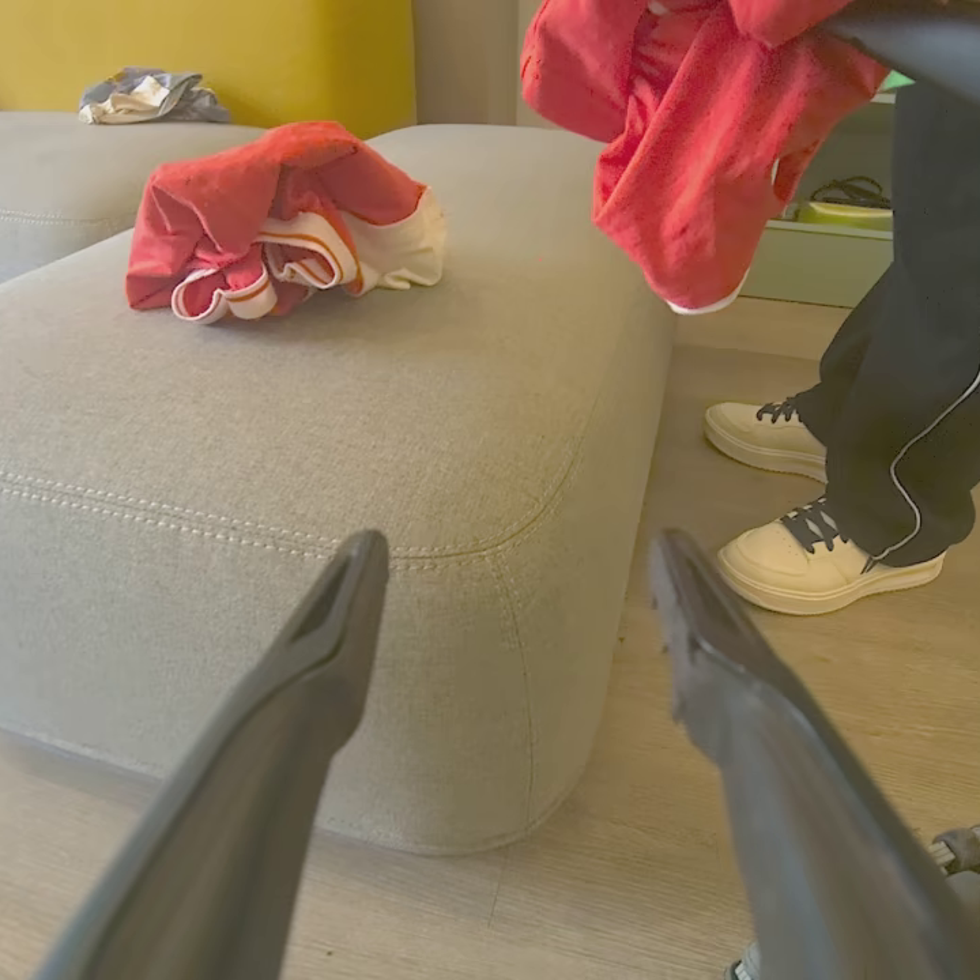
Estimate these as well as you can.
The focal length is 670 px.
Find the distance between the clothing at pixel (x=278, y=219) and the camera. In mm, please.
approximately 388 mm
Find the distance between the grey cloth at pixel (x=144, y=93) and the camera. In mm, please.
approximately 997 mm
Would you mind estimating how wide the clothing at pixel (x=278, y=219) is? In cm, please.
approximately 10.1 cm
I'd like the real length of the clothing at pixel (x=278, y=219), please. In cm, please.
approximately 19.5 cm
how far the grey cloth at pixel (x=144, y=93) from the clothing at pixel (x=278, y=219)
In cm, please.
approximately 87.2 cm
